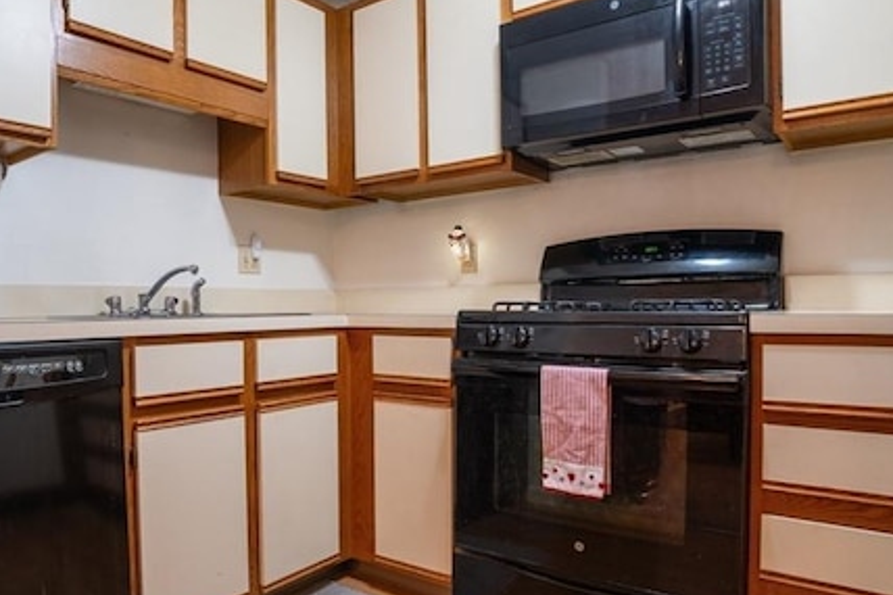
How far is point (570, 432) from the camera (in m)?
1.678
